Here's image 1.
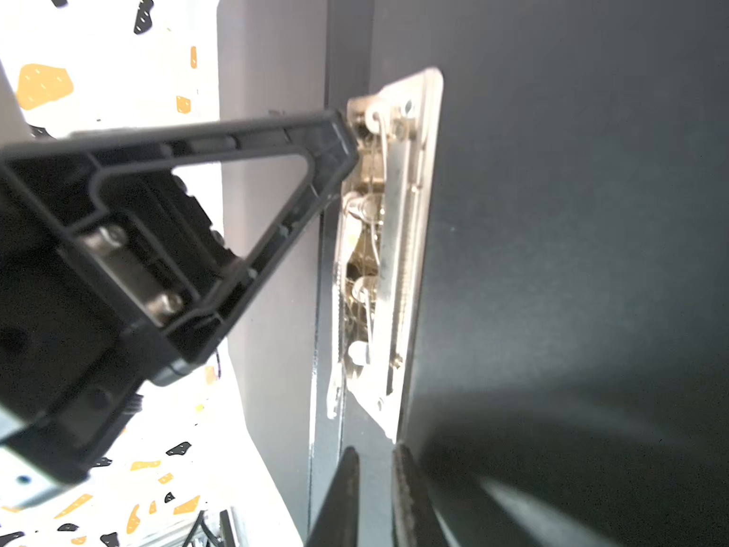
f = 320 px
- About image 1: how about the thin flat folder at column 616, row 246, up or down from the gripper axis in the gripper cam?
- Up.
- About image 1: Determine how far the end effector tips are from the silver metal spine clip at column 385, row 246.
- 60 mm.
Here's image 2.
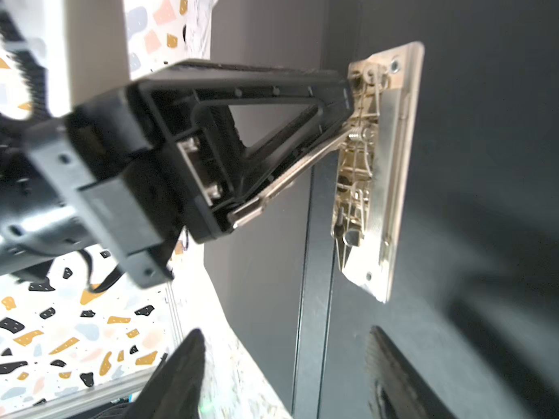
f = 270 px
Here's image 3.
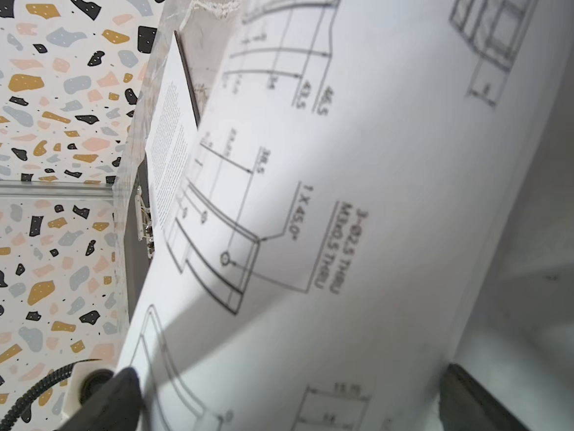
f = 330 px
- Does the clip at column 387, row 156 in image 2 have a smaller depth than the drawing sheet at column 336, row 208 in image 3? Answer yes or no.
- No.
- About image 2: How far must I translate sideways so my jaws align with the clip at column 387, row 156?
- Right 43 mm.
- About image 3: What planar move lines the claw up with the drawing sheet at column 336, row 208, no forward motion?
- Right 11 mm; up 54 mm.
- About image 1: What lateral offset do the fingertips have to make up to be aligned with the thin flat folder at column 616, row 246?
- Right 37 mm.
